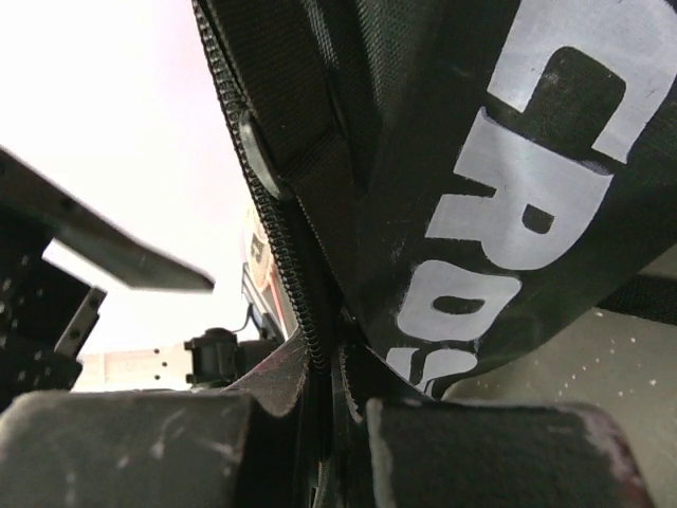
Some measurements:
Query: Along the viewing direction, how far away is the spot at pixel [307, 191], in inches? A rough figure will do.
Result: 3 inches
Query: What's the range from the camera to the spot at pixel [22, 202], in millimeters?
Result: 200 millimeters
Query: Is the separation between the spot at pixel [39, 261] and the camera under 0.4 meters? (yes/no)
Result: Yes
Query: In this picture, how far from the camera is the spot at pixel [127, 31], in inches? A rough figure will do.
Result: 27 inches
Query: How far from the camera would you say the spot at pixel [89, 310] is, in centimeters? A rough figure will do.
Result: 25 centimeters
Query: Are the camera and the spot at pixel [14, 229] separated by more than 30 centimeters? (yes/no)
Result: No
